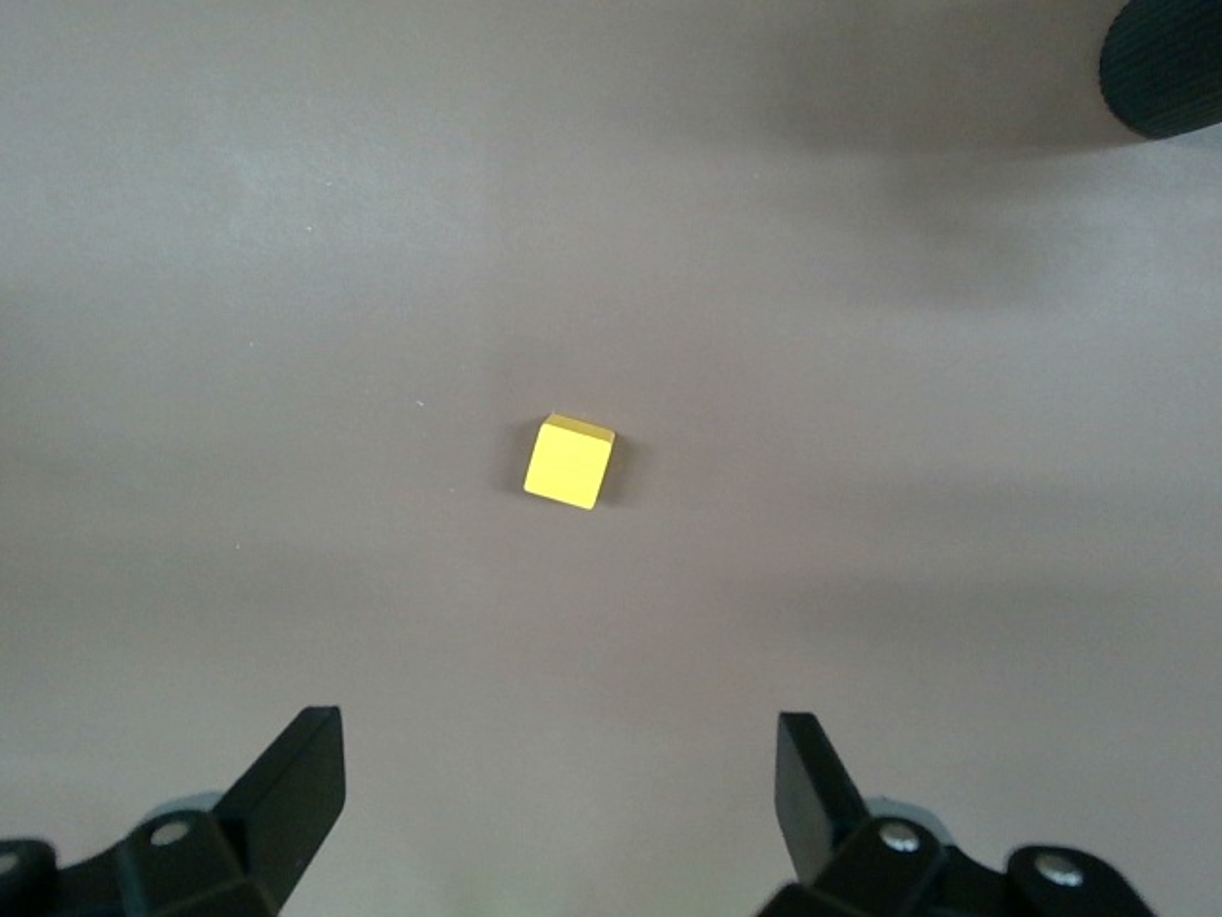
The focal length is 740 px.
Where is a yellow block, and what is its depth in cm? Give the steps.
Position in the image: (569, 457)
Edges: (533, 450), (605, 471)
Size in the image = √((605 - 533)² + (471 - 450)²) = 75 px
True size ≈ 5.0 cm
Distance from the camera = focal length · true size / size in the image = 740 · 5.0 / 75 = 49.3 cm
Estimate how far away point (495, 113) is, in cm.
50.2
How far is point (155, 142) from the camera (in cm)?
51.6
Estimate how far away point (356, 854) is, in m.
0.632
